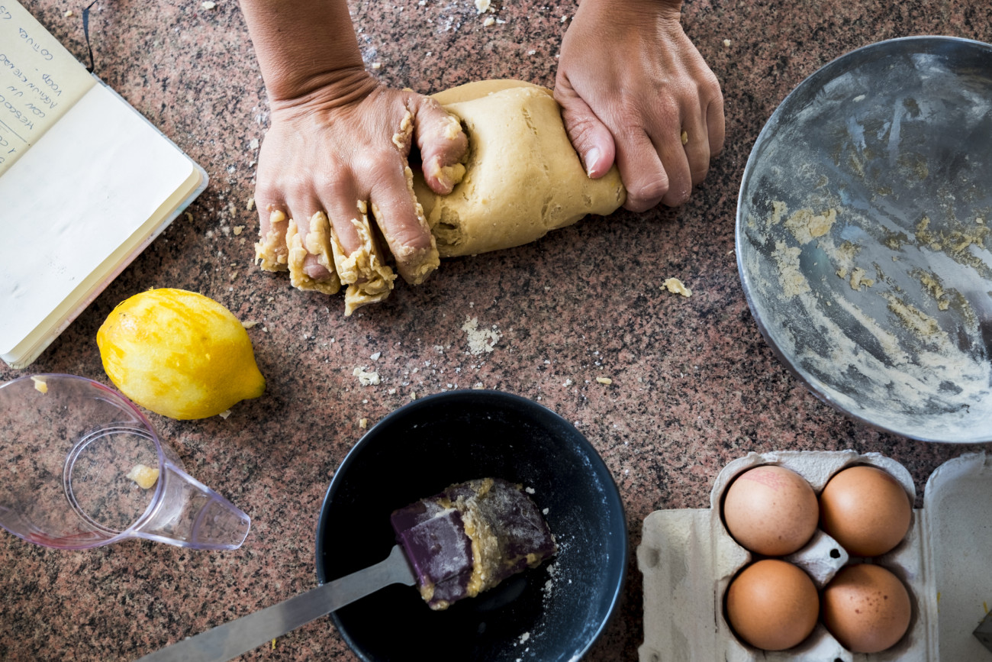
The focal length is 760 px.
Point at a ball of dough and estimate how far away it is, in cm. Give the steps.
Position in the image: (513, 172)
Edges: (465, 253), (552, 96)
Apparent size = √((552 - 465)² + (253 - 96)²) = 179 px
Actual size ≈ 10.0 cm
Distance = focal length · actual size / apparent size = 760 · 10.0 / 179 = 42.5 cm
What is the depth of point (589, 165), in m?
0.43
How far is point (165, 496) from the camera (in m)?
0.43
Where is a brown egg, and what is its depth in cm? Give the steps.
Position in the image: (865, 510)
Edges: (826, 486), (905, 535)
Apparent size = √((905 - 826)² + (535 - 486)²) = 93 px
Actual size ≈ 4.8 cm
Distance = focal length · actual size / apparent size = 760 · 4.8 / 93 = 39.2 cm
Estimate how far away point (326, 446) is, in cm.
45.1
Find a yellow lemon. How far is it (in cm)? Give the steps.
Position in the image: (179, 354)
Edges: (100, 327), (263, 384)
Apparent size = √((263 - 100)² + (384 - 327)²) = 173 px
Actual size ≈ 9.4 cm
Distance = focal length · actual size / apparent size = 760 · 9.4 / 173 = 41.3 cm
